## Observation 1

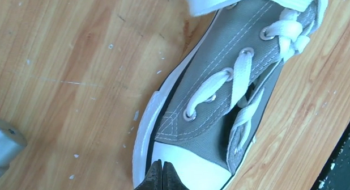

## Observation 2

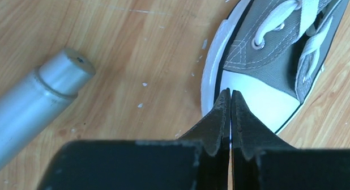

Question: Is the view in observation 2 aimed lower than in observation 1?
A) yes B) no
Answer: A)

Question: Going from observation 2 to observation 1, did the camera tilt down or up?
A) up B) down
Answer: A)

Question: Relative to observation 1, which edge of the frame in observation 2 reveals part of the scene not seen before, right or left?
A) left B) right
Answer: A)

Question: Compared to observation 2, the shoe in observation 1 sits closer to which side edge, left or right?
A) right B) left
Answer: B)

